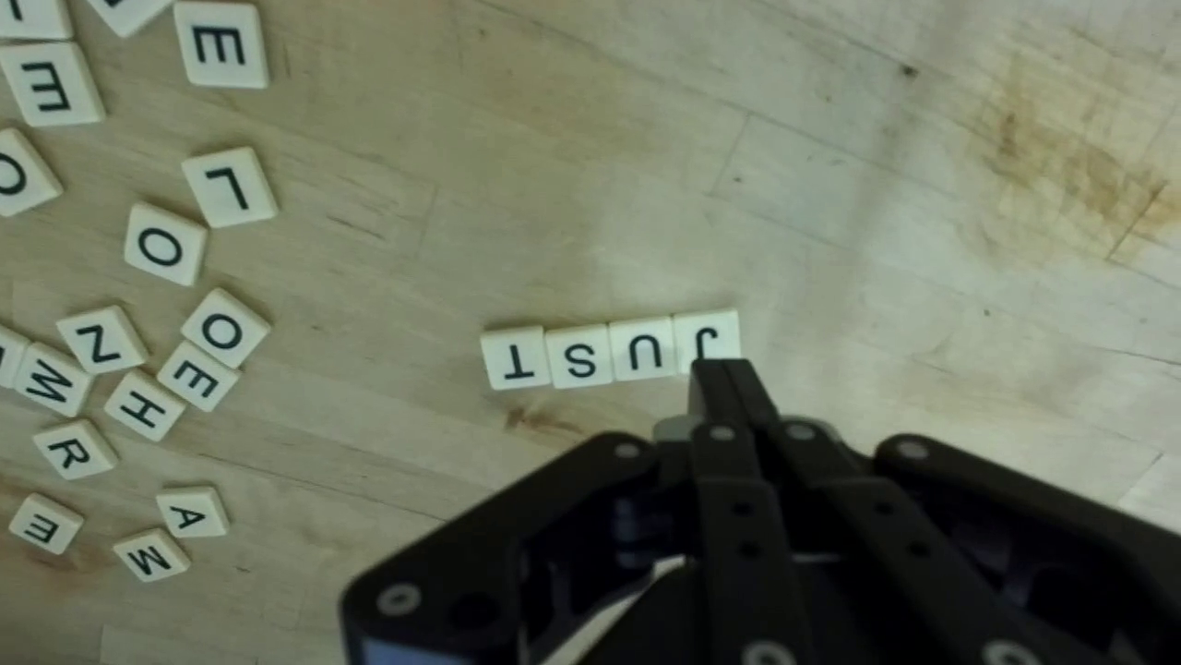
[request] Along the camera axes (x right, y down, z forward), how far is the tile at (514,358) from the camera in each direction? Give signed values in metres.
[reply] (-0.024, 0.007, 0.199)
